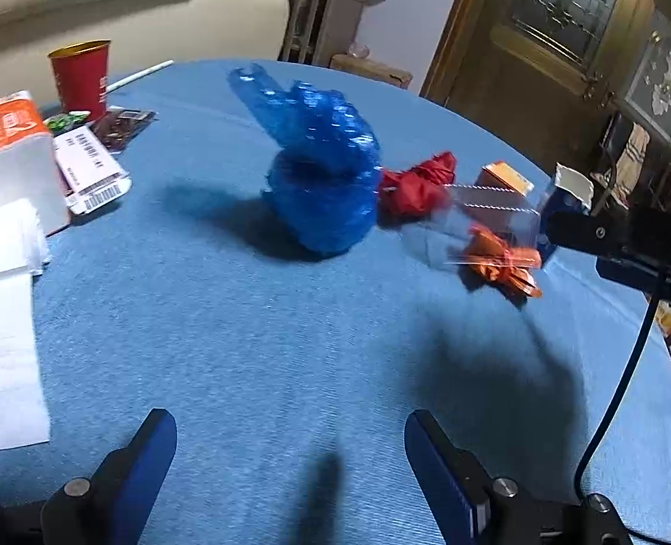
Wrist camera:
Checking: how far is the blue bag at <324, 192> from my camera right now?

~185 millimeters

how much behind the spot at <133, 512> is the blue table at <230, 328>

~109 millimeters

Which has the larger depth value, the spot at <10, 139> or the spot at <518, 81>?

the spot at <518, 81>

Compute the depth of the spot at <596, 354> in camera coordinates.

~255 millimeters

